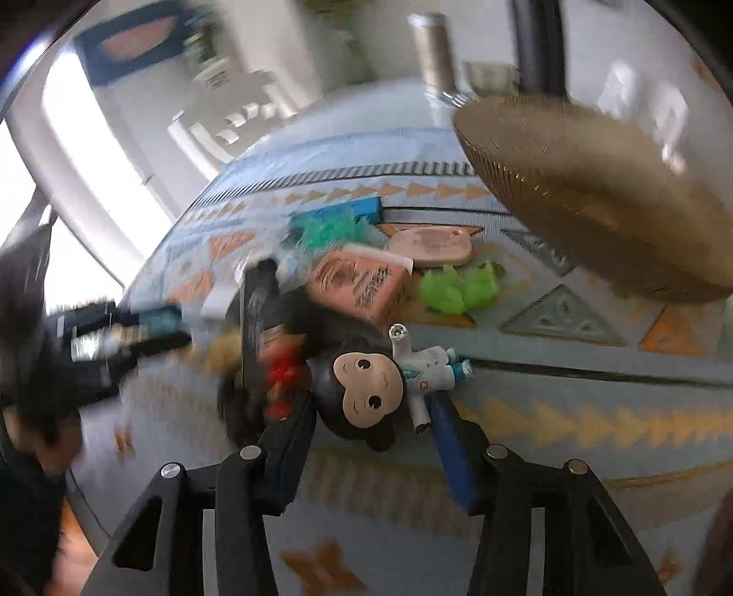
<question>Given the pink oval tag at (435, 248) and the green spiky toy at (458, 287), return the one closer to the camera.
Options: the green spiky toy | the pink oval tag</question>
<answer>the green spiky toy</answer>
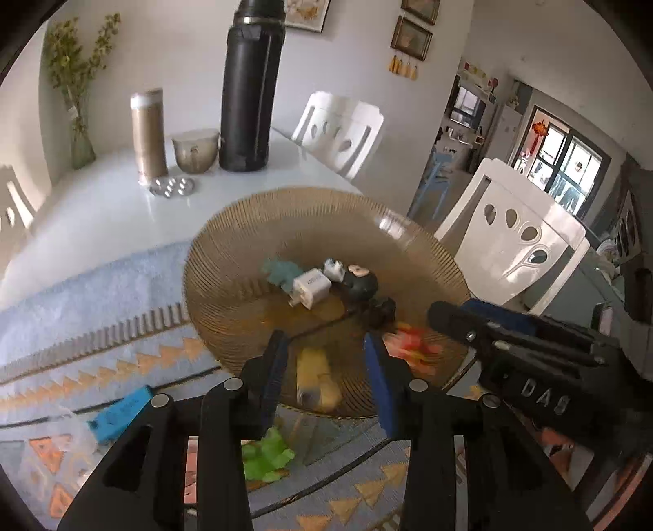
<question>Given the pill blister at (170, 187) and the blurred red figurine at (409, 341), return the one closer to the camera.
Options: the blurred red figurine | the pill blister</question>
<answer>the blurred red figurine</answer>
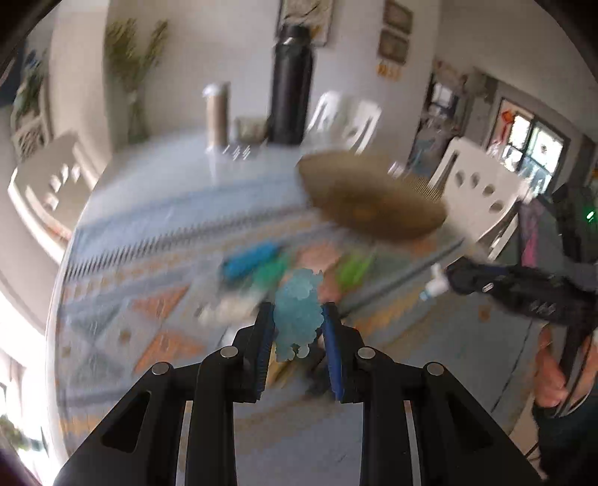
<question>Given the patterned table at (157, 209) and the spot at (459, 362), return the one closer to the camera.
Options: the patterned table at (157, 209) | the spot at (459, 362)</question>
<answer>the spot at (459, 362)</answer>
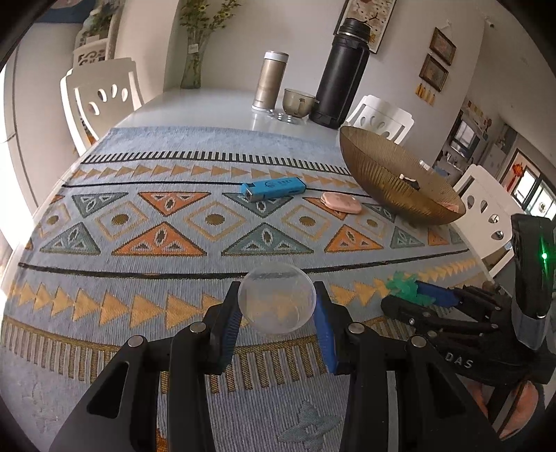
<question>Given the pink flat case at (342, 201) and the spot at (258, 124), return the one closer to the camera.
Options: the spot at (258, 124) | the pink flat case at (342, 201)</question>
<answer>the pink flat case at (342, 201)</answer>
